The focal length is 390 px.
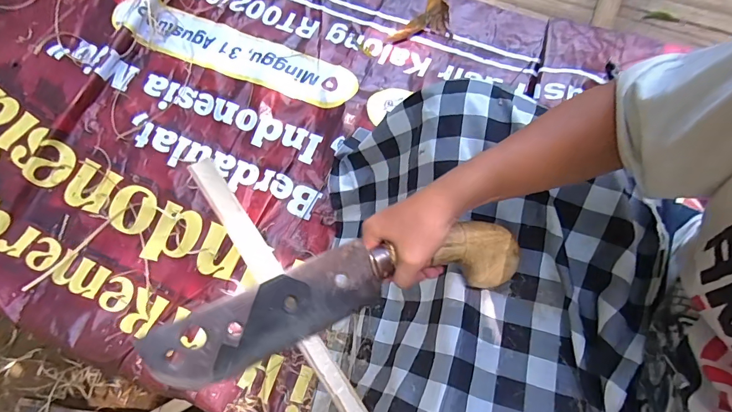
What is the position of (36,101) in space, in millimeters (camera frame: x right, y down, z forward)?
(-622, -198, 742)

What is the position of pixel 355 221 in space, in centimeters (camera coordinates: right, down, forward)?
(-1.7, 2.5, 63.6)

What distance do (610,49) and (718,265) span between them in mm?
582

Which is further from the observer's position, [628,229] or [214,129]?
[214,129]

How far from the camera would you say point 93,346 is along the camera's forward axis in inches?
24.64

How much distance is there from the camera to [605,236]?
43.1 cm

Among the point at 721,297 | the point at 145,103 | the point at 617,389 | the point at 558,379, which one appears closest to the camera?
the point at 721,297

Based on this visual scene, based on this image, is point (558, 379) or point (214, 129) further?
point (214, 129)

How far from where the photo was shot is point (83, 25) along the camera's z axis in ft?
2.607

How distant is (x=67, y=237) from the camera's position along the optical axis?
661mm

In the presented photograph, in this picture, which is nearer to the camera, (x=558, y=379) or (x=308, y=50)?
(x=558, y=379)

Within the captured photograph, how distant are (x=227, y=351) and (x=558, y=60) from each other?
0.701 meters

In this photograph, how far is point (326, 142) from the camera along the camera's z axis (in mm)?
702

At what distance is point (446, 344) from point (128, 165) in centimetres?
61.5

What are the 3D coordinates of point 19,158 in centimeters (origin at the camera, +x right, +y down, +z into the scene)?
(-61.7, -8.4, 69.9)

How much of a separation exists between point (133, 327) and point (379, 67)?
2.011 feet

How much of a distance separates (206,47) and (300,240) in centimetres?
44.1

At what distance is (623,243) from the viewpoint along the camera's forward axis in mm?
419

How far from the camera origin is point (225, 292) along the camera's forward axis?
622 mm

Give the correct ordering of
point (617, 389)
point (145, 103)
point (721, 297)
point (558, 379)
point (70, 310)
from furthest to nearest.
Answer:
point (145, 103) > point (70, 310) > point (558, 379) > point (617, 389) > point (721, 297)

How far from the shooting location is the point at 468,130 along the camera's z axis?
47.8 centimetres

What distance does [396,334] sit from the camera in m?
0.502

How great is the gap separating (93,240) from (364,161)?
47.5 cm
